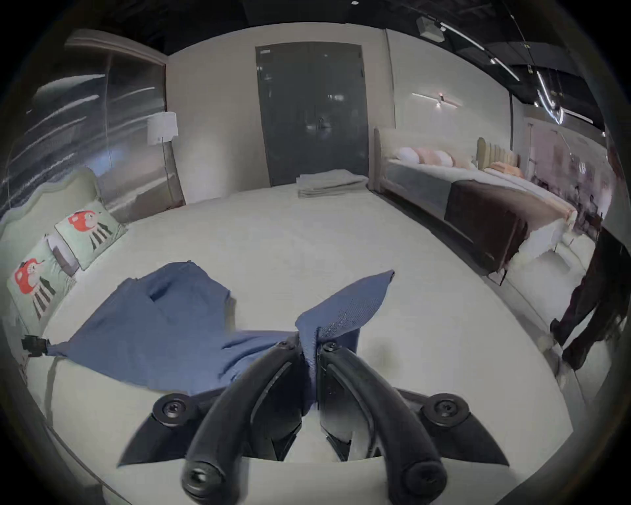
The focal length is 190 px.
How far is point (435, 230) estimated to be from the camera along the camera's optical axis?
4.822 feet

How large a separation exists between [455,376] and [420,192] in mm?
1850

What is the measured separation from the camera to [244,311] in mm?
260

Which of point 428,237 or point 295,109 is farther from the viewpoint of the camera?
point 295,109

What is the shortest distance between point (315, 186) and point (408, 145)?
2231 millimetres

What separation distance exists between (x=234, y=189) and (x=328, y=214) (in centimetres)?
231.8

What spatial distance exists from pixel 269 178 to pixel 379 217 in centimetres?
226.6

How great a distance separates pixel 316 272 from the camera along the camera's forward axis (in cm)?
32.9

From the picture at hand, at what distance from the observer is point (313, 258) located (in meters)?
0.364

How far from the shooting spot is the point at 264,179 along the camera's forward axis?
239.9 cm

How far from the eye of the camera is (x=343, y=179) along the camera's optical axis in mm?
758

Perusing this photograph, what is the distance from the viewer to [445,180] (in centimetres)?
120.8

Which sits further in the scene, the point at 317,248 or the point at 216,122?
the point at 216,122

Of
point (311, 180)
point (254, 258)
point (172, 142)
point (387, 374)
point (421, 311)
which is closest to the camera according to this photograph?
point (387, 374)

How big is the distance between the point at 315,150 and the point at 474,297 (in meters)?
2.546

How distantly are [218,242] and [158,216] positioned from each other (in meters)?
0.862

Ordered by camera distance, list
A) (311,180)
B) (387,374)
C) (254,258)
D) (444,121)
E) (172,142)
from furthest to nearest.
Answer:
1. (444,121)
2. (172,142)
3. (311,180)
4. (254,258)
5. (387,374)

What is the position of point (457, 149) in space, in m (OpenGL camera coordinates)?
(2.309, 1.695, -2.134)

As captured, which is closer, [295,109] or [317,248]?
[317,248]

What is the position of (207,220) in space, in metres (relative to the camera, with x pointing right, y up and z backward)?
(-0.420, 0.128, -0.639)

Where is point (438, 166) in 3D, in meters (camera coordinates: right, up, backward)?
(1.570, 1.116, -1.885)

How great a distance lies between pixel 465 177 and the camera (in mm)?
1211

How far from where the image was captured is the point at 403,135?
206.9cm
